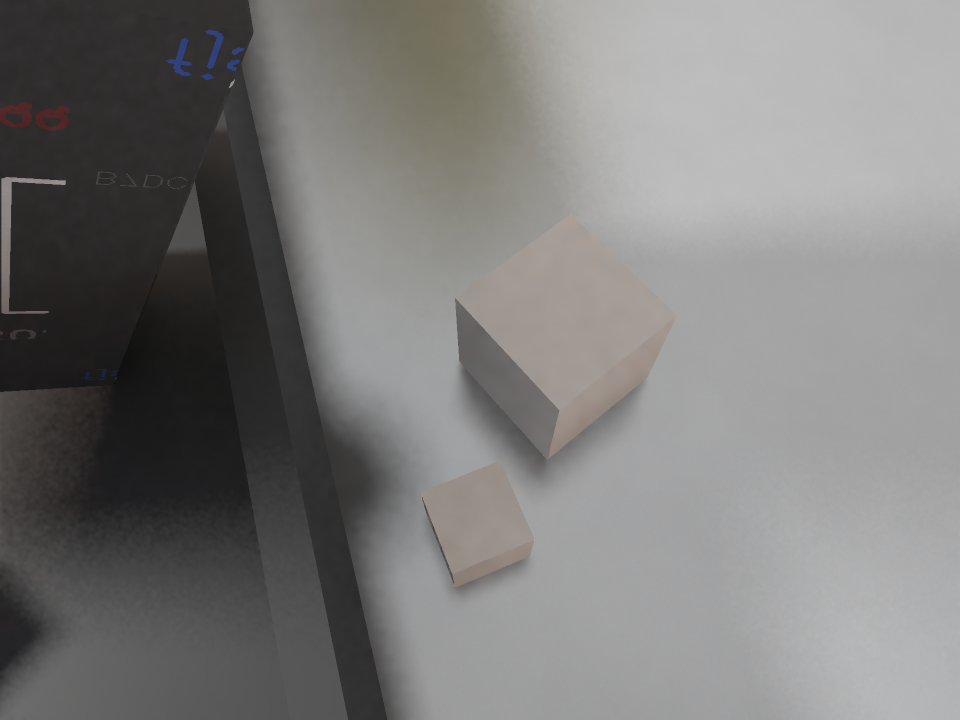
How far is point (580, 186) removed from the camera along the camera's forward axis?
0.314 meters

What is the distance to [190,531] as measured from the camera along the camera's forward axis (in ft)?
0.839

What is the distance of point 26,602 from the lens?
0.810 feet

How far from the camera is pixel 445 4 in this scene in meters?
0.355

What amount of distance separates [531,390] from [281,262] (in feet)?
0.358

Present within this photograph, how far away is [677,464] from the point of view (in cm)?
26.7

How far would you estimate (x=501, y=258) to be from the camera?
30.1 cm

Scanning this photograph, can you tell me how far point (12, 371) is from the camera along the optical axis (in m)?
0.244

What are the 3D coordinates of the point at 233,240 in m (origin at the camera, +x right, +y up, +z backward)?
(-0.067, 0.032, -0.216)

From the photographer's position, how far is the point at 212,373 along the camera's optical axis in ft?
0.914

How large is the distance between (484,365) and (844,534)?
0.422 feet

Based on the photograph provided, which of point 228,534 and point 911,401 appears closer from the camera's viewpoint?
point 228,534

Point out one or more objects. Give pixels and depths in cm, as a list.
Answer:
- cube (560,334): 23.5 cm

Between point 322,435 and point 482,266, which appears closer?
point 322,435

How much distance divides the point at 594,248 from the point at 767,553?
0.368ft

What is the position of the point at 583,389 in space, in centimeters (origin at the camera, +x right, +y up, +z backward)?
(3.0, -0.8, -22.8)

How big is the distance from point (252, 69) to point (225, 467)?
177mm
